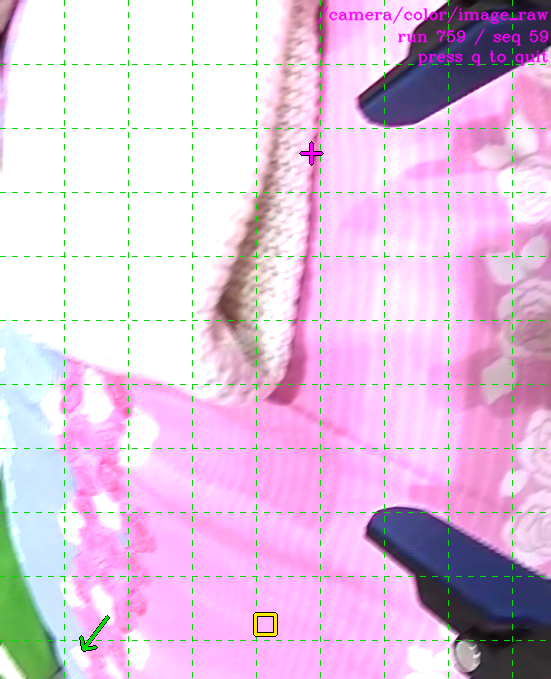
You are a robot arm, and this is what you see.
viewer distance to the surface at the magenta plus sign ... 0.147 m
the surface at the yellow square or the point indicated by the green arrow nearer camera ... the surface at the yellow square
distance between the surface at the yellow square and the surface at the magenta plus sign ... 0.191 m
